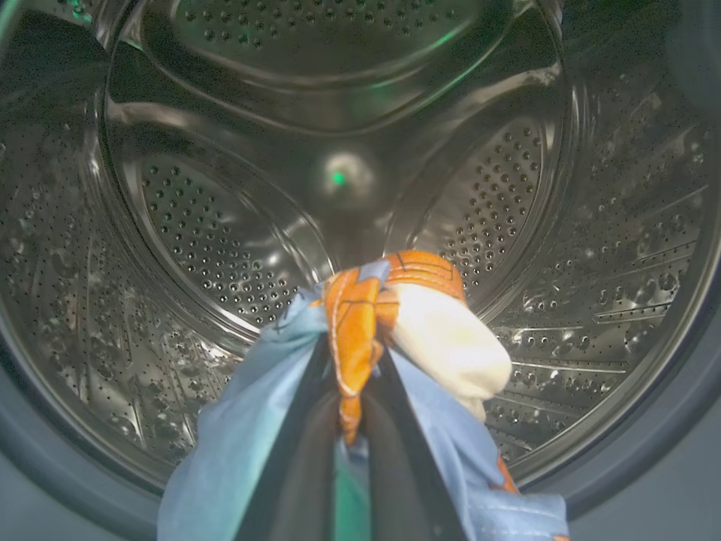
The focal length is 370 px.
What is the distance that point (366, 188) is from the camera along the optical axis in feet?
1.30

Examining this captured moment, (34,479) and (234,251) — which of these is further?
(234,251)

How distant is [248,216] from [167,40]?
171 millimetres

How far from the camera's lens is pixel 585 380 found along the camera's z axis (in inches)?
12.60

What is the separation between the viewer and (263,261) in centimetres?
42.4

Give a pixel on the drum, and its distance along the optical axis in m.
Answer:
(203,249), 0.407 m

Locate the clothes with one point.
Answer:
(451,345)

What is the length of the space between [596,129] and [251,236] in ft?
1.19

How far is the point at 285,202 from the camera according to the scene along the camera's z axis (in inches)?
15.80

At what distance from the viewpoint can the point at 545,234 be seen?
424 millimetres

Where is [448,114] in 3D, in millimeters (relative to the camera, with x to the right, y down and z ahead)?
(87, -153, 370)

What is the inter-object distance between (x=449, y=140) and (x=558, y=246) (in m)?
0.17

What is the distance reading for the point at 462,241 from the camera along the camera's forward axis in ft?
1.45

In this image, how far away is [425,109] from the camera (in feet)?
1.20

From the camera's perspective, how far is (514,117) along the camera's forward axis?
0.38 metres

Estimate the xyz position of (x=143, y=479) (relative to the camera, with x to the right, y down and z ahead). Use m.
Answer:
(-0.115, 0.111, 0.187)

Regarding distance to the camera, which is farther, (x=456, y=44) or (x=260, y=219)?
(x=260, y=219)

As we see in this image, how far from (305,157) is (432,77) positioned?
5.62 inches
